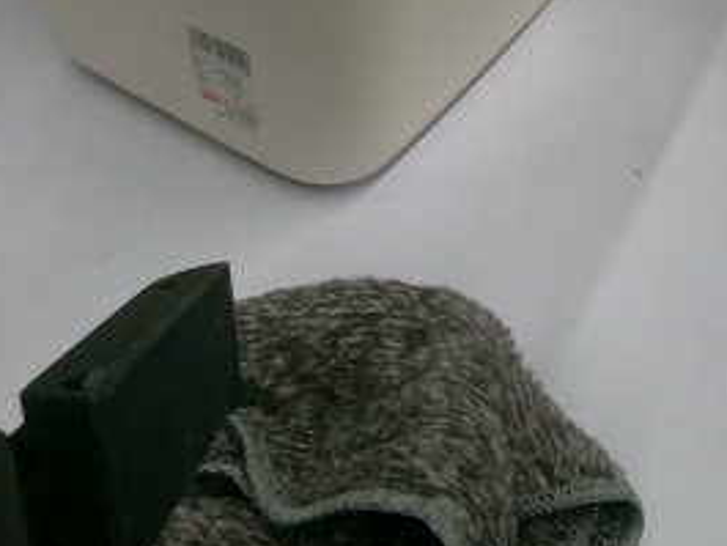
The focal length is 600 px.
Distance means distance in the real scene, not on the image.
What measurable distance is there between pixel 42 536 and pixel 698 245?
0.237 metres

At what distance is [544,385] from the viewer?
193 mm

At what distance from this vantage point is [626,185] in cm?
24.5

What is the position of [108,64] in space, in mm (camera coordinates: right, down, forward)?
(-100, -82, 244)

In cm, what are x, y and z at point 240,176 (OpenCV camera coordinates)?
(-4.8, -3.8, 24.3)

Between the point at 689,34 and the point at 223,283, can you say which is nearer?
the point at 223,283

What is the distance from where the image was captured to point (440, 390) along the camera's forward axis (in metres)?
0.129

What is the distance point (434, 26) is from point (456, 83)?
0.055m

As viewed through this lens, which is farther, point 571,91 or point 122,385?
point 571,91

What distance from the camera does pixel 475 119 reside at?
0.873 feet

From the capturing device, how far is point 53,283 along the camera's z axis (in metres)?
0.214

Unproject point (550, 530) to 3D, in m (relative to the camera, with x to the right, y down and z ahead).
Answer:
(0.049, 0.067, 0.153)

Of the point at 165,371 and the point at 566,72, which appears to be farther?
the point at 566,72

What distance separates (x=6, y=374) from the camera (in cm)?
19.5

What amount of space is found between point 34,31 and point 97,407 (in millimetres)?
290

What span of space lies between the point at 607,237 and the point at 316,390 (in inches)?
5.37

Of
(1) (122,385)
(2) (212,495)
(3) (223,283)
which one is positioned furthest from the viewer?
(2) (212,495)

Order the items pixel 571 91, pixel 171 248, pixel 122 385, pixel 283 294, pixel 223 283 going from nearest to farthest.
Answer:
pixel 122 385 < pixel 223 283 < pixel 283 294 < pixel 171 248 < pixel 571 91

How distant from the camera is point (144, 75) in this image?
232 mm

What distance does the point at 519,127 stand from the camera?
264mm

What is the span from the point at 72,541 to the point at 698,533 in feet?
0.555

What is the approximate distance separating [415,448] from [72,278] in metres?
0.150

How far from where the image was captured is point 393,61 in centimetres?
18.8
